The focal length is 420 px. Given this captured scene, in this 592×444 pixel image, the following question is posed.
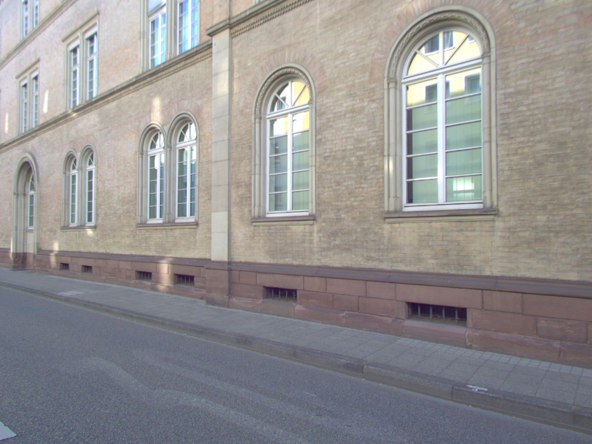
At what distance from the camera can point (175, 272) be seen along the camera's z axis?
10.3 metres

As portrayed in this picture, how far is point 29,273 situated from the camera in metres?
16.4

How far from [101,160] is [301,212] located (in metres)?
8.43

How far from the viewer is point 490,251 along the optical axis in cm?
578

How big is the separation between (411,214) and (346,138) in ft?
5.59

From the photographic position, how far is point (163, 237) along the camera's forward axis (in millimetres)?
10762

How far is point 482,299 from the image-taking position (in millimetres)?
5733

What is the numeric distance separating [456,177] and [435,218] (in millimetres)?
981

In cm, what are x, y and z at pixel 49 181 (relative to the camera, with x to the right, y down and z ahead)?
(-980, -157, 1574)

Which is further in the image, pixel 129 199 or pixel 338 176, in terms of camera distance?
pixel 129 199

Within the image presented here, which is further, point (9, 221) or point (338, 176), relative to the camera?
point (9, 221)

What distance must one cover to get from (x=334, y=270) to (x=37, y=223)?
47.7ft

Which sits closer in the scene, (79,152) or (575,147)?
(575,147)

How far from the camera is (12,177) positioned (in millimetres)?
18499

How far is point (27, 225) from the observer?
1837cm

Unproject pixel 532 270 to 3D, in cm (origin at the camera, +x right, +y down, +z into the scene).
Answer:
(288, 57, 548)

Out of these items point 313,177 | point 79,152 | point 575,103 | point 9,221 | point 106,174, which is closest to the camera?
point 575,103

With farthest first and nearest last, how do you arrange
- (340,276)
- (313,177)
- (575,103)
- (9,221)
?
(9,221) > (313,177) > (340,276) > (575,103)

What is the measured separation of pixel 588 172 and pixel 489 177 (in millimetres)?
1439

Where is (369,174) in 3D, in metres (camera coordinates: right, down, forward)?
(1.15, -0.74, 6.86)

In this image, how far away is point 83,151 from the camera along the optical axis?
1387 centimetres

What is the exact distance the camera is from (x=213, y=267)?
8799 millimetres

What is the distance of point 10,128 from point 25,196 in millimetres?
3473
